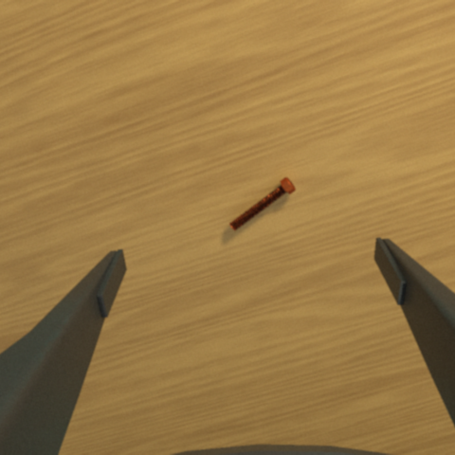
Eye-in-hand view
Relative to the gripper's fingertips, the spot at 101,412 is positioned 10 cm left, 19 cm down and 10 cm forward.
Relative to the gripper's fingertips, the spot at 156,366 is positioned 6 cm left, 15 cm down and 10 cm forward.
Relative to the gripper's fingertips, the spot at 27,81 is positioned 11 cm left, 4 cm up and 10 cm forward.
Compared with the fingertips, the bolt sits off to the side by 1 cm right.
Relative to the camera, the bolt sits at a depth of 24 cm.
